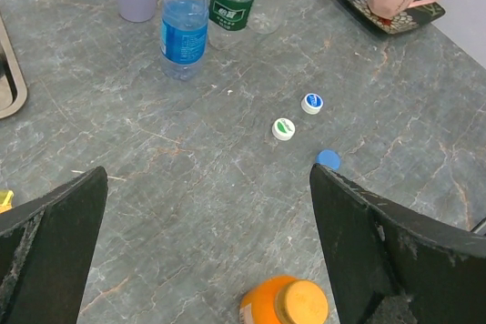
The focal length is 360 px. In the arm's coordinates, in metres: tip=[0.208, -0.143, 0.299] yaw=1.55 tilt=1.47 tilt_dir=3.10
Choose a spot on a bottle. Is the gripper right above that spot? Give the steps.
Bottle: pixel (283, 309)
Spot straight below the gripper: (172, 293)
Offset right in the image ≈ 0.088 m
Offset up in the image ≈ -0.029 m
Image right, in the arm's axes = (cos(yaw), sin(yaw)) = (cos(1.55), sin(1.55)) = (0.021, 1.000)
Image up, in the arm's axes = (-sin(yaw), cos(yaw)) = (-1.000, 0.021)
Move = offset right × image right + offset up × image up = 0.088 × (0.021, 1.000) + (-0.029) × (-1.000, 0.021) = (0.031, 0.087) m
New position = tip + move = (0.208, -0.143) + (0.031, 0.087) = (0.239, -0.056) m
Length of the move = √(0.031² + 0.087²) = 0.092 m
Lined up (within 0.02 m)? 0.092 ≥ 0.02, so no
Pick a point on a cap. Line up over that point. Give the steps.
Cap: pixel (283, 128)
Spot straight below the gripper: (172, 293)
Offset right in the image ≈ 0.145 m
Offset up in the image ≈ 0.219 m
Image right, in the arm's axes = (cos(yaw), sin(yaw)) = (cos(1.55), sin(1.55)) = (0.021, 1.000)
Image up, in the arm's axes = (-sin(yaw), cos(yaw)) = (-1.000, 0.021)
Move = offset right × image right + offset up × image up = 0.145 × (0.021, 1.000) + 0.219 × (-1.000, 0.021) = (-0.216, 0.150) m
New position = tip + move = (0.208, -0.143) + (-0.216, 0.150) = (-0.008, 0.007) m
Length of the move = √((-0.216)² + 0.150²) = 0.263 m
Lined up already (within 0.02 m)? 0.263 ≥ 0.02, so no
